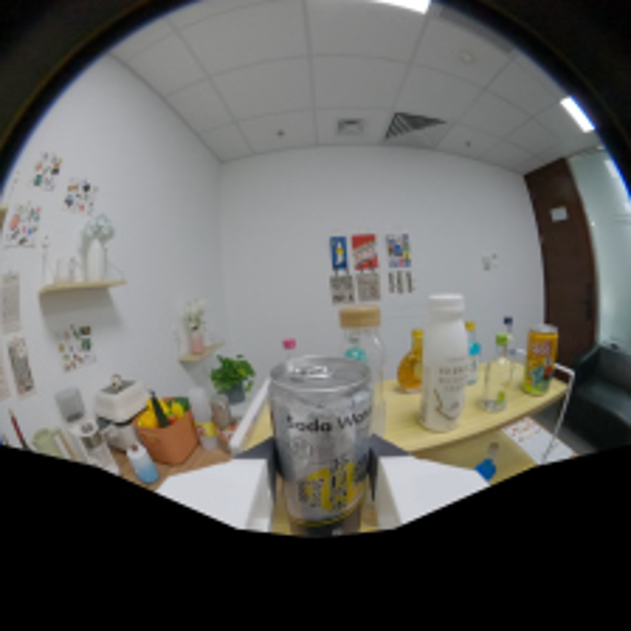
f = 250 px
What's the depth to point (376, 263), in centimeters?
198.4
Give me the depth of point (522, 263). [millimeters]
1930
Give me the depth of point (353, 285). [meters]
2.013
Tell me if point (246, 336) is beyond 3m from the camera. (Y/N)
N
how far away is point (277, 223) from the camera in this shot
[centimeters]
197.1
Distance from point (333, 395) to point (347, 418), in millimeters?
12
